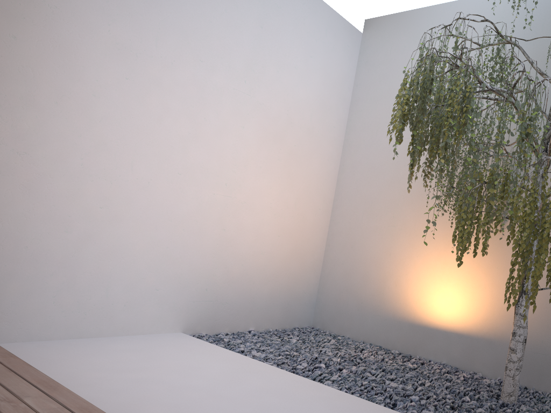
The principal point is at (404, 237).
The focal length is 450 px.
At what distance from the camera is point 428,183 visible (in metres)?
4.27

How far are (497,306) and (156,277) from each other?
266 cm

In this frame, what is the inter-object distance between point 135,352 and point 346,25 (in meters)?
3.64

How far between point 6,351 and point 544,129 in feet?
9.16

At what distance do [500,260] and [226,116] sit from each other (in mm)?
2567

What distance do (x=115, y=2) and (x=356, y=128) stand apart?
7.78 ft

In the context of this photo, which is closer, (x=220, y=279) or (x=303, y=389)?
(x=303, y=389)

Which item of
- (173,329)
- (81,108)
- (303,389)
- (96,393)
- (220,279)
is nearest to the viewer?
(96,393)

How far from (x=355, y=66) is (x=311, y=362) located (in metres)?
3.22

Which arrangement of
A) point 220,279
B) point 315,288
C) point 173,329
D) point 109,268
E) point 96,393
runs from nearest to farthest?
point 96,393, point 109,268, point 173,329, point 220,279, point 315,288

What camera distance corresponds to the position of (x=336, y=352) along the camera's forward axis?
380 cm

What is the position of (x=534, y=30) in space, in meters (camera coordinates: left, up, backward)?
(-1.10, 1.78, -3.90)

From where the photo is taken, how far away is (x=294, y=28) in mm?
4165

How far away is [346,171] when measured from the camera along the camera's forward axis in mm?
4818

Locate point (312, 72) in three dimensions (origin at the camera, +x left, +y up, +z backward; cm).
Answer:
(91, 161, -441)

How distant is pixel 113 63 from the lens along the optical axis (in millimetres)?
2949

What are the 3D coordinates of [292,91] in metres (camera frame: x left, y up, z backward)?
(1.05, 1.36, -4.23)

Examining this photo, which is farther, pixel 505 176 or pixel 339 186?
pixel 339 186

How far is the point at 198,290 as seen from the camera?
143 inches

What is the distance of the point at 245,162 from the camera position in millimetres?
3883

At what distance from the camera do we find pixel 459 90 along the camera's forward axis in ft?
7.90

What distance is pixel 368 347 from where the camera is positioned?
4.19 m

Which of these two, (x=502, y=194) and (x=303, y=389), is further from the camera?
(x=303, y=389)
